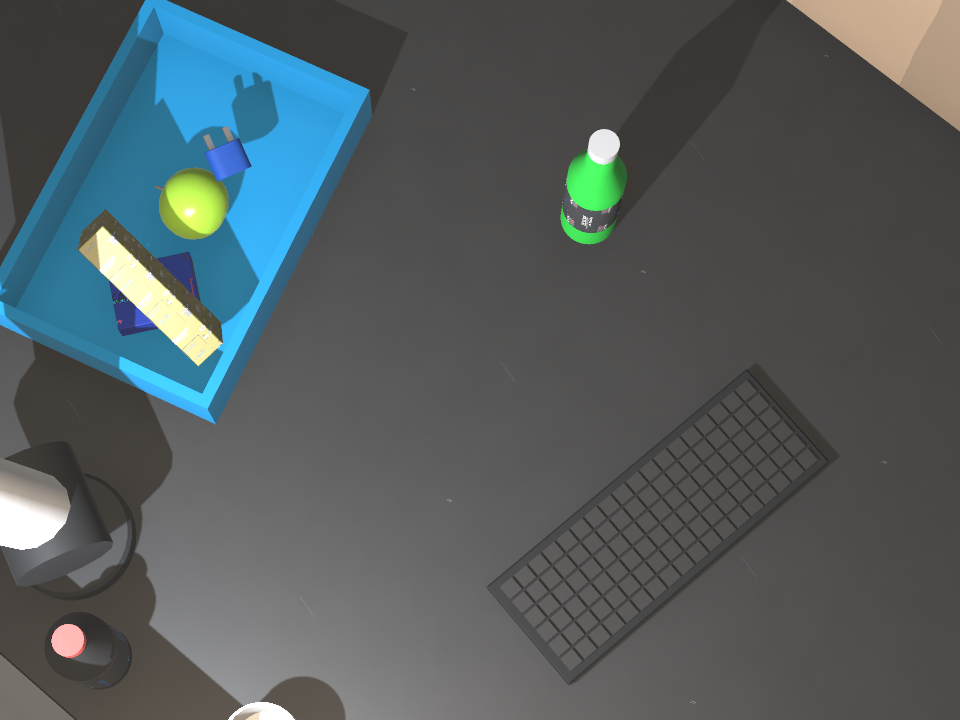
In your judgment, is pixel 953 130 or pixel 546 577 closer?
pixel 546 577

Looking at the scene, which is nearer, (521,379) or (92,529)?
(92,529)

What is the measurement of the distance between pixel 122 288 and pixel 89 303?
148 millimetres

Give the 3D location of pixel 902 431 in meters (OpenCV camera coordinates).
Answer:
(0.445, 0.075, 2.074)

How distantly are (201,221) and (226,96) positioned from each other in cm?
17.4

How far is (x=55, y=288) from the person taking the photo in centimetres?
209.5

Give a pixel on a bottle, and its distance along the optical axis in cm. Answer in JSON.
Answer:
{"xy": [87, 651], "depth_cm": 185.9}

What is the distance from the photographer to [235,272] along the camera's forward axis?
82.76 inches

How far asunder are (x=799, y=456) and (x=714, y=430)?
9.2 cm

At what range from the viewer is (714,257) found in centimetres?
211.7

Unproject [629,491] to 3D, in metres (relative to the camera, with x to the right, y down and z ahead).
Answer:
(0.155, 0.136, 2.037)

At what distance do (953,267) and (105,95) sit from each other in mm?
921

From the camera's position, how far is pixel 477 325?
2095mm

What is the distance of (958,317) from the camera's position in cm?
210.4

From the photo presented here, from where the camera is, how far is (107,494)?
2.011 meters

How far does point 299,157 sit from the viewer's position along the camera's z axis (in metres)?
2.134

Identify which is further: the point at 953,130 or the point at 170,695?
the point at 953,130

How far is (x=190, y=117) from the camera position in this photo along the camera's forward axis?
214.3 cm
